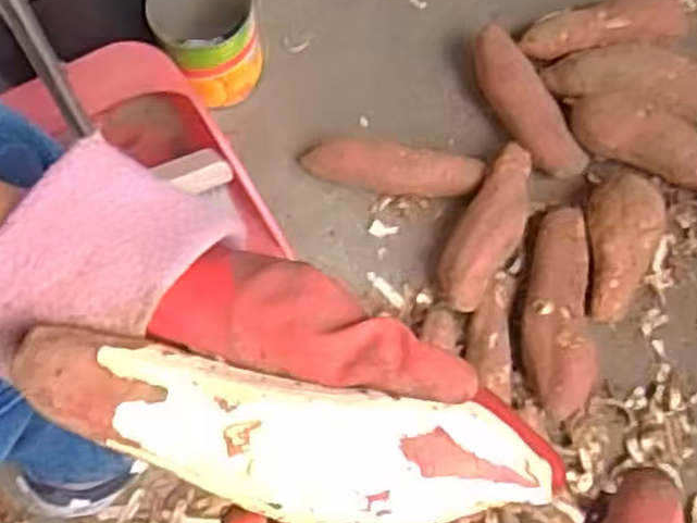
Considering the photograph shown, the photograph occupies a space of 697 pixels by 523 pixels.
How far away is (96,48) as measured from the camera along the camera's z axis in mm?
794

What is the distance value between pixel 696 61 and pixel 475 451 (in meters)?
0.703

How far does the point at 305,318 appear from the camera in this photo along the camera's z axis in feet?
0.953

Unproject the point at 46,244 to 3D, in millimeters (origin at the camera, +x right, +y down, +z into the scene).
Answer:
(-107, -6, 295)

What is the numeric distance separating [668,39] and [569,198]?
186mm

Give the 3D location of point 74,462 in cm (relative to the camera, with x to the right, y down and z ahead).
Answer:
(-20.2, 14.8, 61.3)

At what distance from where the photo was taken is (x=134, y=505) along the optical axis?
0.760 meters

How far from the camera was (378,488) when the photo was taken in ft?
0.906

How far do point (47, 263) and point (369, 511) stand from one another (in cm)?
14.0

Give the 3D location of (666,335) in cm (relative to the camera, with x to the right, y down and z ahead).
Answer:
(29.9, 7.0, 80.2)

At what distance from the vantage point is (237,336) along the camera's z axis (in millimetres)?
291

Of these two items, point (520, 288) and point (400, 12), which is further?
point (400, 12)

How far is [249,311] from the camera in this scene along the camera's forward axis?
0.956 ft

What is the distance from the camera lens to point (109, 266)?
291 millimetres

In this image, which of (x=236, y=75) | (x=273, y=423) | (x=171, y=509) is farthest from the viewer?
(x=236, y=75)

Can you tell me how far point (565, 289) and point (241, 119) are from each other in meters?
0.380

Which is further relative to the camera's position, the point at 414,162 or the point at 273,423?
the point at 414,162

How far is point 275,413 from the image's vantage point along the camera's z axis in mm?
276

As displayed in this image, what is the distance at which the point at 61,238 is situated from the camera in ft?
0.974

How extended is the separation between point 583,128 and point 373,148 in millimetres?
204

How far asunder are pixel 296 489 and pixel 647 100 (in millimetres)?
652

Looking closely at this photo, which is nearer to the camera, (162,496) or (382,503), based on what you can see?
(382,503)

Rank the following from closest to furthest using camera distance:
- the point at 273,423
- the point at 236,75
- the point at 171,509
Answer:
the point at 273,423
the point at 171,509
the point at 236,75
